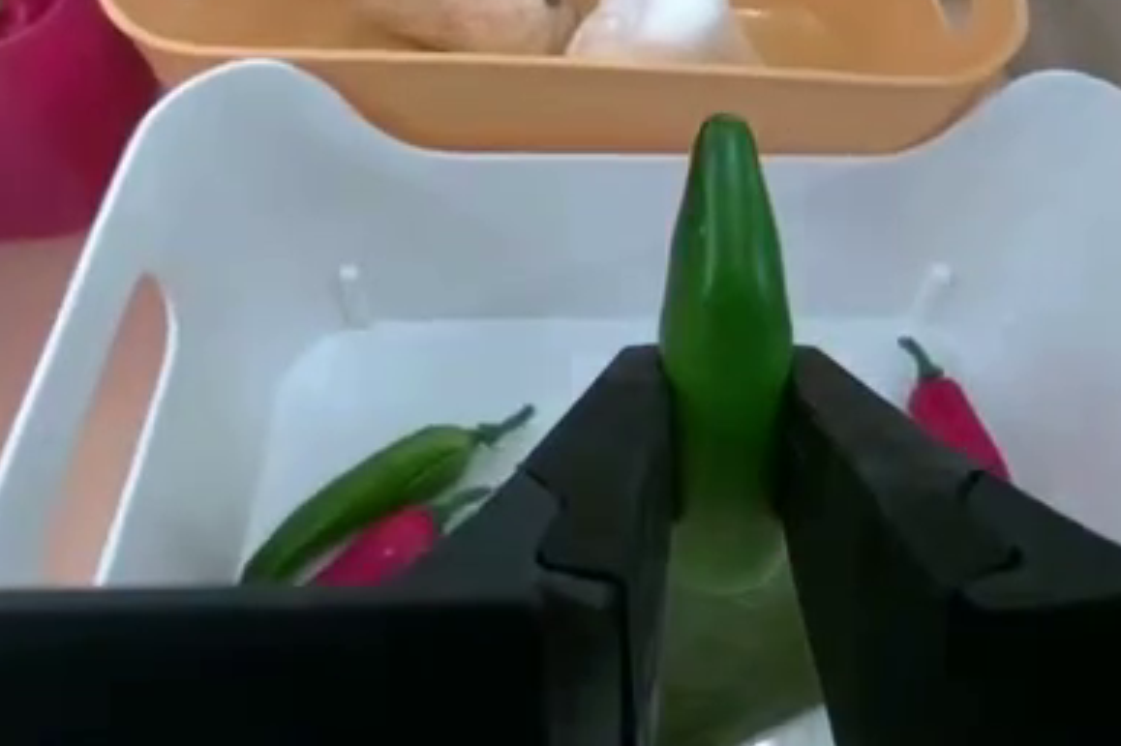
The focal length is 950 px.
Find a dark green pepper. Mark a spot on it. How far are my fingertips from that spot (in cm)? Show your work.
Where the fingertips would meet: pixel (723, 395), depth: about 10.9 cm
Dark green pepper: pixel (724, 326), depth: about 9.1 cm
Ahead = object depth - fingertip depth = 9.1 - 10.9 = -1.8 cm
Right of the fingertips: about -0.2 cm
Down from the fingertips: about -1.0 cm
Distance = sqrt(ahead^2 + right^2 + down^2) = sqrt((-1.8)^2 + (-0.2)^2 + (-1.0)^2) = 2.1 cm
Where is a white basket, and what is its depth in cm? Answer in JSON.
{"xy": [408, 285], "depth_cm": 22.7}
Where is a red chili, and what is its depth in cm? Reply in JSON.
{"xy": [370, 550], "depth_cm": 18.5}
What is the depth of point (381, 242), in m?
0.216
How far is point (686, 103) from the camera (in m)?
0.196
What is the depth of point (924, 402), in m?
0.223
